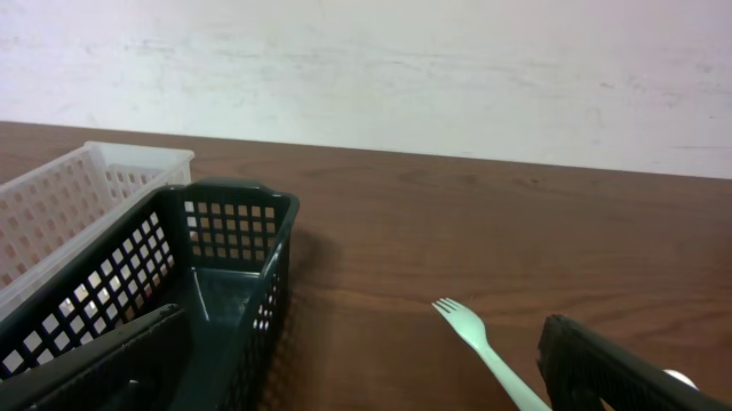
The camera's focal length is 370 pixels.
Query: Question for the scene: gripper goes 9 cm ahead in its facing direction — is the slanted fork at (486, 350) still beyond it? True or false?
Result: true
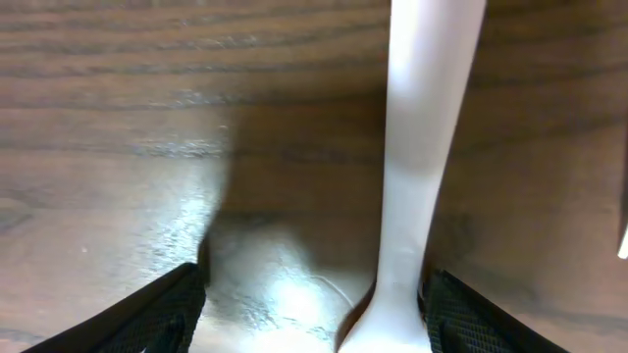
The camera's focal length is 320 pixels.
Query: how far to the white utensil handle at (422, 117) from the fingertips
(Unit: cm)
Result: 6
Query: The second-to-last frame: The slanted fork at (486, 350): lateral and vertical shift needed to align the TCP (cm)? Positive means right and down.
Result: (+10, +15)
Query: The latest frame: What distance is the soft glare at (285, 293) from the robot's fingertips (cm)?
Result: 1
